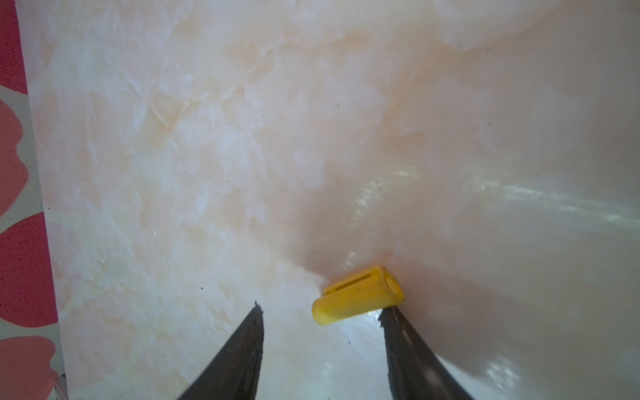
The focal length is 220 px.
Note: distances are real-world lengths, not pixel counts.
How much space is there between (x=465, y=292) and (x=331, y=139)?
7.6 centimetres

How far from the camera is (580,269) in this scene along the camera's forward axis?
0.068 metres

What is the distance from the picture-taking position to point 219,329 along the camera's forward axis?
15.3cm

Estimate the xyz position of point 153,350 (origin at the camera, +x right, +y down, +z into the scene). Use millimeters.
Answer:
(-154, 135, 202)

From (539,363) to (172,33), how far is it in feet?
0.745

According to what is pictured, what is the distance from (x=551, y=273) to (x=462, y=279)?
0.98 inches

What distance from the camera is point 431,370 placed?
0.061 meters

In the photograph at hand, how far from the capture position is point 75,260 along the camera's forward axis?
0.853 ft

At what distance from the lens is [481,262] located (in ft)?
0.260

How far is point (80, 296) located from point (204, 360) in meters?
0.225

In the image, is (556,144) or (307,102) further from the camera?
(307,102)

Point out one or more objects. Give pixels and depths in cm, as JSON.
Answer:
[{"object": "yellow pen cap", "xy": [356, 295], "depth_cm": 9.4}]

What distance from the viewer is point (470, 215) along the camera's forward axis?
0.079 m

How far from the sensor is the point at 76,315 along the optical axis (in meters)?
0.282

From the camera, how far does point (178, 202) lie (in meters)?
0.155

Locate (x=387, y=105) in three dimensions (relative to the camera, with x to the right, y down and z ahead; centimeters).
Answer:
(2.5, -3.0, 8.6)

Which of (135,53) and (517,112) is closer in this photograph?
(517,112)
